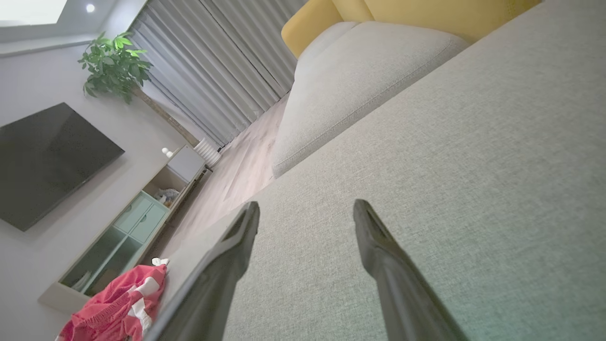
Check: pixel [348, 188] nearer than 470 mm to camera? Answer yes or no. Yes
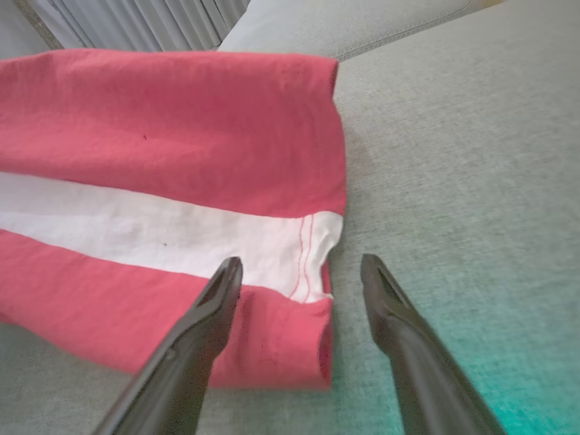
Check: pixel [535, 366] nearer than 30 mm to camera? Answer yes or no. No
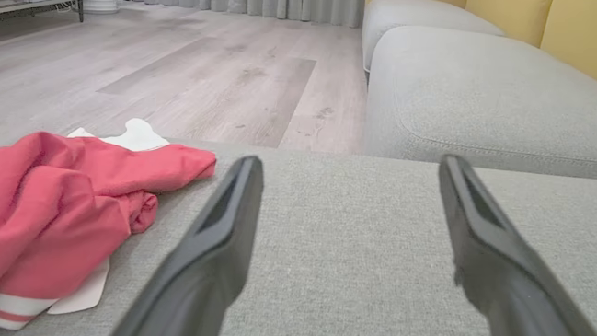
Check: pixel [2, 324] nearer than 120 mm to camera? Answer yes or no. No
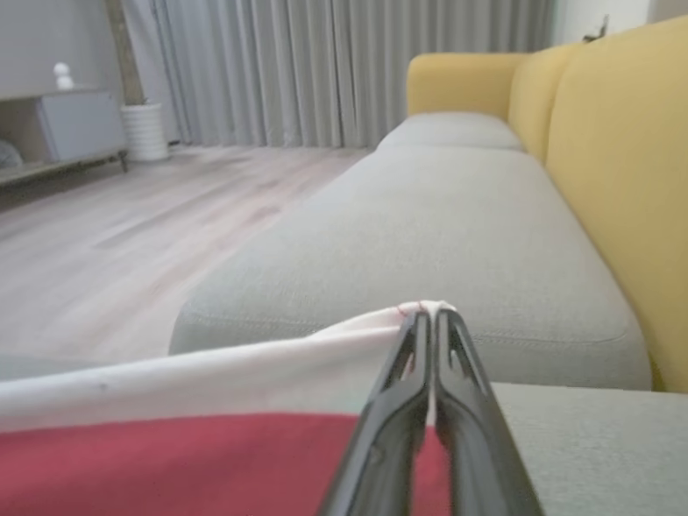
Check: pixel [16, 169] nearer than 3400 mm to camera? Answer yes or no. Yes
